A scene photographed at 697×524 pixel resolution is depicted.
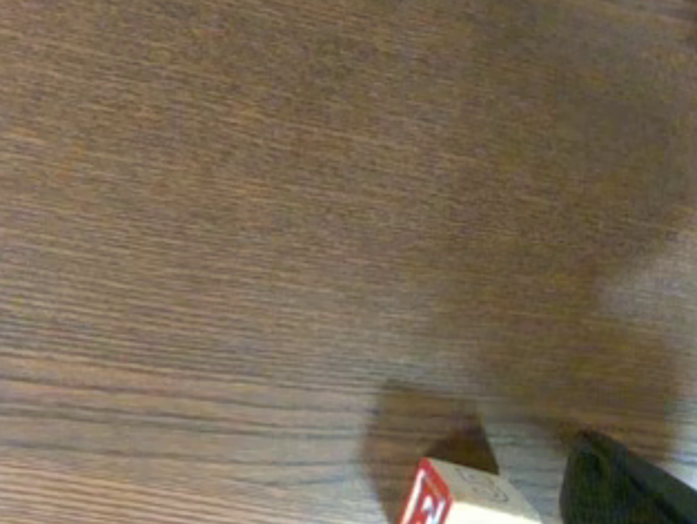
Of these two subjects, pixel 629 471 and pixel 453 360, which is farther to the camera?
pixel 453 360

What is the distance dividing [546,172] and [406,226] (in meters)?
0.050

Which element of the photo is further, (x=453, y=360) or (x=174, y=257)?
(x=453, y=360)

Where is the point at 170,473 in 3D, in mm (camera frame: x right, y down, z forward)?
(-58, 68, 233)

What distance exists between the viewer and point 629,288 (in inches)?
10.05

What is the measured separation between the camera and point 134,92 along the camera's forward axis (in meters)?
0.210

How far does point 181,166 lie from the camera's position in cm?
21.7

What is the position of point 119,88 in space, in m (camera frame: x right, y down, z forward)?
(-0.069, -0.052, 0.209)

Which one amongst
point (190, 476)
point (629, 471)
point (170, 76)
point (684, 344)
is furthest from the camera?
point (684, 344)

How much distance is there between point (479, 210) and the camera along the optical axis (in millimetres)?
239

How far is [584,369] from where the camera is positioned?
0.257 metres

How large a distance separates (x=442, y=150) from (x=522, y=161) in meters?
0.027

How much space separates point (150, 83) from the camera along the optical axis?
0.211 meters

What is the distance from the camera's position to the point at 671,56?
24.5 cm

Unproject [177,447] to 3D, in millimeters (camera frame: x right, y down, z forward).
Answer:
(-56, 59, 232)

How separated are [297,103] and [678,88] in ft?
0.418

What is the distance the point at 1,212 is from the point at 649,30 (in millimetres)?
214

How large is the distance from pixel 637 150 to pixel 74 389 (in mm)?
198

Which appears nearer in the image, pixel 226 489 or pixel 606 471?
pixel 606 471

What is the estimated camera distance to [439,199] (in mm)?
236

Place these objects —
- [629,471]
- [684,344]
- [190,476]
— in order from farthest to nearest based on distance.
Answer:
[684,344], [190,476], [629,471]

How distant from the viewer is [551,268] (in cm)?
24.8

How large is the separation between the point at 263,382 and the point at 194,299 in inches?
1.38
